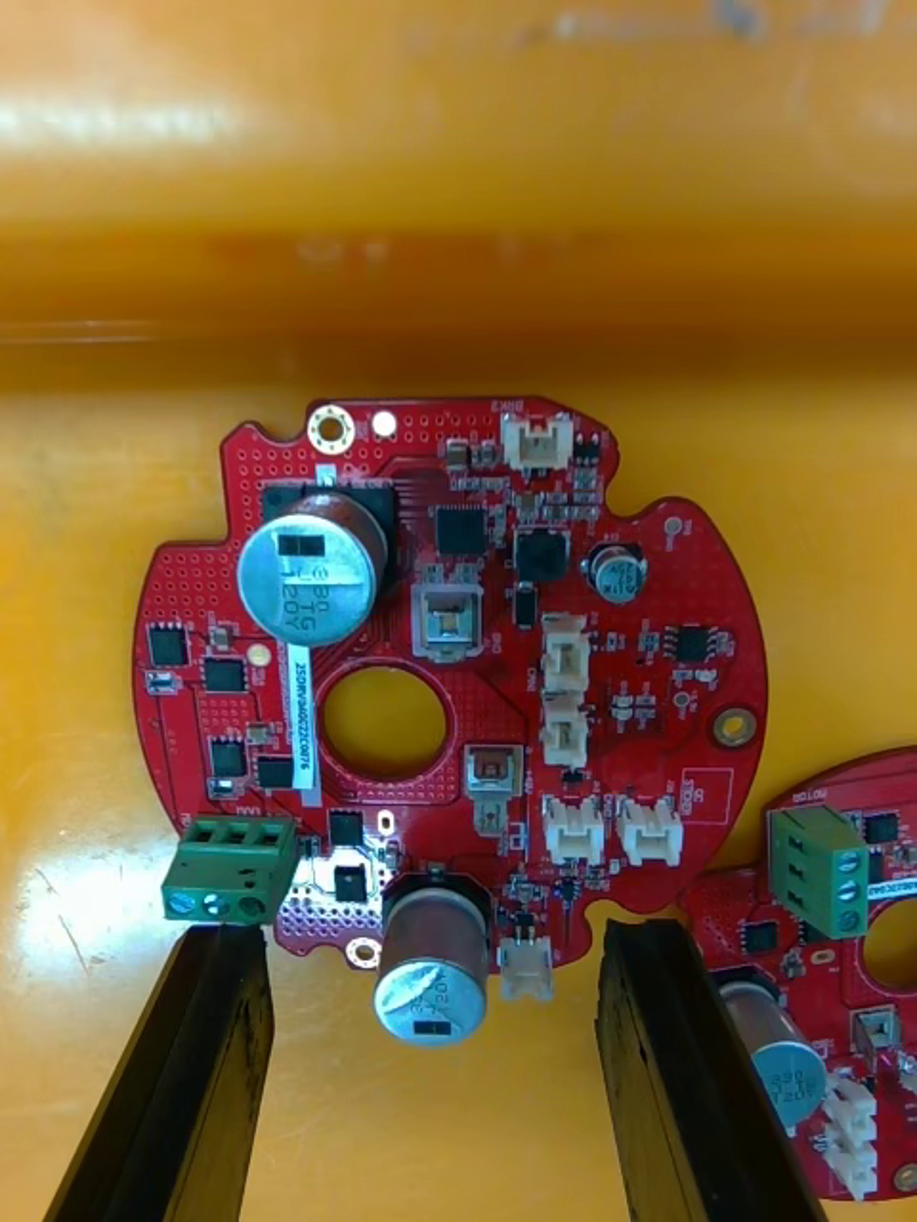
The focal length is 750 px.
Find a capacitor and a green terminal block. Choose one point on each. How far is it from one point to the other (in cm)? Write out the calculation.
Capacitor: at (323, 566), depth ≈ 8.7 cm
Green terminal block: at (224, 871), depth ≈ 10.6 cm
Offset in the image plane ≈ 4.6 cm
Depth offset = 10.6 - 8.7 = 1.9 cm
Total distance = √(offset in the image plane² + depth offset²) = √(4.6² + 1.9²) = 5.0 cm
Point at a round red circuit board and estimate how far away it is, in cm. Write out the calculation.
Pixel: (658, 680)
Edges: (134, 690), (764, 677)
Size in pixels = √((764 - 134)² + (690 - 677)²) = 630 px
True size ≈ 9.1 cm
Depth = focal length · true size / size in pixels = 750 · 9.1 / 630 = 10.8 cm
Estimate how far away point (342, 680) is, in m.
0.112
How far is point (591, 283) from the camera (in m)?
0.100
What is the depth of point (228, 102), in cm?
9.0
